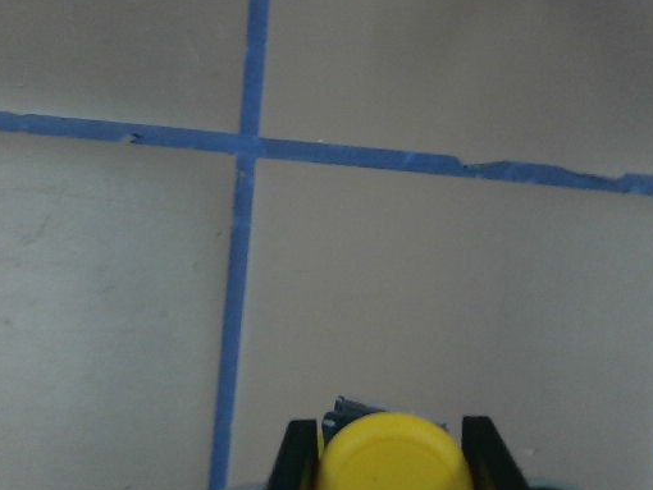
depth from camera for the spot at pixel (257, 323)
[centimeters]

Close to 31.3 centimeters.

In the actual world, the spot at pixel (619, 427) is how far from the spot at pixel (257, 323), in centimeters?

~19.7 centimeters

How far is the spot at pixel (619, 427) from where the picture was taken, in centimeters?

About 30.8 centimeters.

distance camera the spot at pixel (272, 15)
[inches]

Roughly 11.3 inches from the viewpoint.

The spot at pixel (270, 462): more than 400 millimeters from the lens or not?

no

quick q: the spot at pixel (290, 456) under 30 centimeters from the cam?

yes

